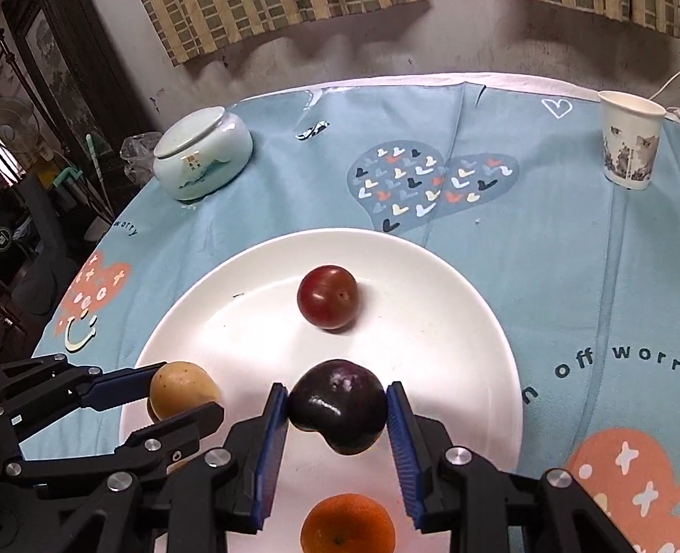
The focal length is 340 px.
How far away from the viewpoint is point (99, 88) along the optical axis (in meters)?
1.03

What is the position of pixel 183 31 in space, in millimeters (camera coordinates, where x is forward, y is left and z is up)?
(867, 533, 862)

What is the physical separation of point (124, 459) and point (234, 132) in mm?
386

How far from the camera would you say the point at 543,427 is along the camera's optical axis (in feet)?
0.50

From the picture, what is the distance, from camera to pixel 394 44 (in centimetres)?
80.6

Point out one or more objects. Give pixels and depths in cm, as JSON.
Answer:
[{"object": "red plum", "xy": [327, 297], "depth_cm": 20.3}, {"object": "dark plum", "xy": [336, 404], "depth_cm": 10.5}]

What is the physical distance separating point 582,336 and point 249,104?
630mm

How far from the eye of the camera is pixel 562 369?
16.7cm

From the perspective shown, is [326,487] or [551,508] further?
[326,487]

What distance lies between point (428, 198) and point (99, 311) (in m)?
0.38

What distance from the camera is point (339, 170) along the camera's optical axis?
35.1cm

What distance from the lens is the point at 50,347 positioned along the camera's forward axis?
320 millimetres

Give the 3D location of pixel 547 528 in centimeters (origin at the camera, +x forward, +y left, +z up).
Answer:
(4.7, -4.4, -5.1)

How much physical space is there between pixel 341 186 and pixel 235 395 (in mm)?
219

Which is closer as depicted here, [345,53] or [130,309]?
[130,309]

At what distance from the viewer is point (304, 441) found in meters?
0.18

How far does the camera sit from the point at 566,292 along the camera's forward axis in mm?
196

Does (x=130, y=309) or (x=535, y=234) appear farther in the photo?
(x=130, y=309)
